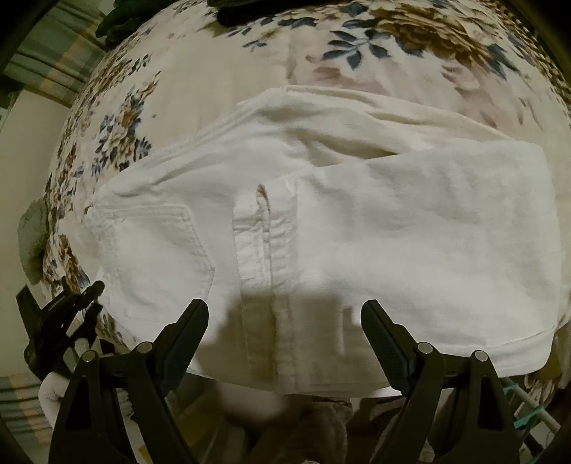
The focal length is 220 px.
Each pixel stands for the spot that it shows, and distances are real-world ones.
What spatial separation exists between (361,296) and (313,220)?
2.58 inches

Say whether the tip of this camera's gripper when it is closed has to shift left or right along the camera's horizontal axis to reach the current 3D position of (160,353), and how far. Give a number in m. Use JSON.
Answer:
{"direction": "left", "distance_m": 0.048}

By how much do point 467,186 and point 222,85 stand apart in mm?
271

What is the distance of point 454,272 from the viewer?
12.3 cm

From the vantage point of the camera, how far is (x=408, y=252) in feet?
0.448

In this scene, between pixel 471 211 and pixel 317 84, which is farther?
pixel 317 84

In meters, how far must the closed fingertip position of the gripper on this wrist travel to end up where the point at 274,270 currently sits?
0.037

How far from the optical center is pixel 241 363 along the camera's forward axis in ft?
0.562

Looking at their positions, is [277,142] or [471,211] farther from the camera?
[277,142]

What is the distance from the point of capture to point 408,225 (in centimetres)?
13.6

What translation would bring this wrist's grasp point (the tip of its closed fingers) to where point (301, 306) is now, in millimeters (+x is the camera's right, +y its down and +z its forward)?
(11, 10, 26)

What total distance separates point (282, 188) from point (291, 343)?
11.7cm

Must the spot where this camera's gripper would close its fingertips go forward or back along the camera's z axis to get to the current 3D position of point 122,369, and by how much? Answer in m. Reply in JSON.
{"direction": "back", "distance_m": 0.078}

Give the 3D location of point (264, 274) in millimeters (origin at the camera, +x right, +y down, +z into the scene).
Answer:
(-16, 24, 164)

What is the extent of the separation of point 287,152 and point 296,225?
64mm

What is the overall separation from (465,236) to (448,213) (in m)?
0.023

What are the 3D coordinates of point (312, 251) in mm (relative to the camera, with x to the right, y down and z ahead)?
(19, 6, 158)

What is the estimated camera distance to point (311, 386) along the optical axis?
0.480 feet

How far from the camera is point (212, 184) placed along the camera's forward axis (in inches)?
7.51

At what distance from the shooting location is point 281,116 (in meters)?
0.164

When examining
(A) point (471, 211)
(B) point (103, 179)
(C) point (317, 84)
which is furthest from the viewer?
(B) point (103, 179)

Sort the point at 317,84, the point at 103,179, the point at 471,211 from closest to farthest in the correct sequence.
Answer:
the point at 471,211
the point at 317,84
the point at 103,179

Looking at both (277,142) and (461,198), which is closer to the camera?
(461,198)

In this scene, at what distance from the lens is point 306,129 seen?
6.25 inches

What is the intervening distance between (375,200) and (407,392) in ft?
0.404

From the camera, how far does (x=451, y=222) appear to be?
0.124 m

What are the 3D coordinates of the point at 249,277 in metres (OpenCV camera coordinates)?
(-0.027, 0.027, 0.167)
